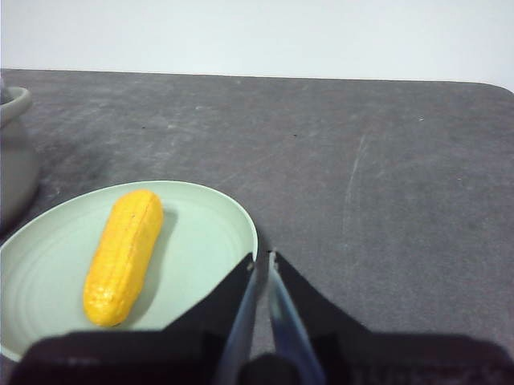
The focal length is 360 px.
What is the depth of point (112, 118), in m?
0.575
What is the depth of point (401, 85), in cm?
70.1
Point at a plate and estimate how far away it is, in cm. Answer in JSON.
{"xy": [207, 234], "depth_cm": 32.7}
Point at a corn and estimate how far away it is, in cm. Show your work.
Position in the image: (115, 280)
Edges: (97, 249), (147, 265)
Apparent size = sqrt((147 - 97)**2 + (265 - 249)**2) = 52 px
True size ~ 3.7 cm
Depth = focal length * true size / apparent size = 360 * 3.7 / 52 = 25.6 cm
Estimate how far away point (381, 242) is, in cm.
32.3
